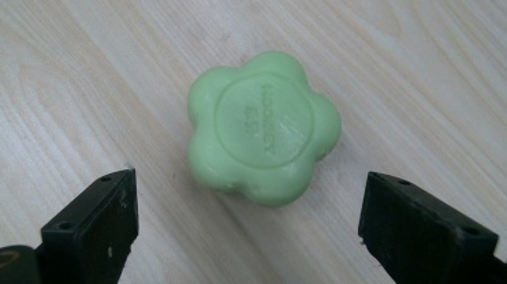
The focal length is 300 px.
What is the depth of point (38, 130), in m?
0.15
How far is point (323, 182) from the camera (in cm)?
15.0
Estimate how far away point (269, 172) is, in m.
0.11
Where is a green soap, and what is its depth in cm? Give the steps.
Pixel: (267, 123)
Endpoints: (264, 53), (264, 204)
Apparent size = 204 - 53 = 151 px
Actual size ~ 6.2 cm
Depth = focal length * actual size / apparent size = 300 * 6.2 / 151 = 12.3 cm
